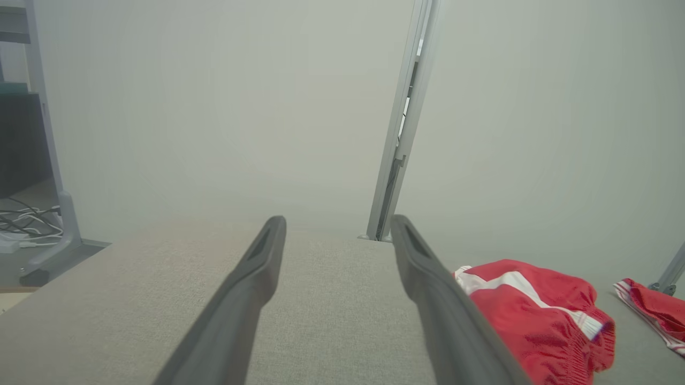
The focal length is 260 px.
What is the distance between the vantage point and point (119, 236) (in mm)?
845

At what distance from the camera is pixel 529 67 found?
651 millimetres

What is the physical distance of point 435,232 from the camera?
82.2 centimetres

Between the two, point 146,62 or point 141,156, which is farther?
point 141,156

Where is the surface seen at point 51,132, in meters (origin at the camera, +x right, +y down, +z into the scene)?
(-0.843, -0.207, 0.722)

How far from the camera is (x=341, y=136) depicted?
2.360ft

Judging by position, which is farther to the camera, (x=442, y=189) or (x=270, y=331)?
(x=442, y=189)

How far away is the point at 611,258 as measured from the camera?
815 mm

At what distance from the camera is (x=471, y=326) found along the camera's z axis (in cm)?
6.1

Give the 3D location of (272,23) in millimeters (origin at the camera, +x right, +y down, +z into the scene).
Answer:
(-167, -436, 626)

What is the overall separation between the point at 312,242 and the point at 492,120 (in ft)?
1.943

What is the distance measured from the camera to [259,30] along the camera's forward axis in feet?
2.069

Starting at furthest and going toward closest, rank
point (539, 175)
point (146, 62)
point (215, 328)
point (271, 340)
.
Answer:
point (539, 175) → point (146, 62) → point (271, 340) → point (215, 328)

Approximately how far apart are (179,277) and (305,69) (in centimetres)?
55.7

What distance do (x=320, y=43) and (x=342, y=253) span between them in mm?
519

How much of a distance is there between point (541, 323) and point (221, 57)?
798 millimetres

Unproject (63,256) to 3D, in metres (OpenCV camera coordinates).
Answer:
(-0.946, 0.183, 0.852)

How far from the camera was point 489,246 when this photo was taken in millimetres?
828

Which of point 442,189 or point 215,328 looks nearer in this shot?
point 215,328

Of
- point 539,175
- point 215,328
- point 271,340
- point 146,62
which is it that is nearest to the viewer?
point 215,328

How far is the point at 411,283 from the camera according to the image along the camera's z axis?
0.082 m

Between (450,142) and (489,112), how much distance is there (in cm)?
12.5

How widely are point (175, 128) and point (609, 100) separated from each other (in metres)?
1.177
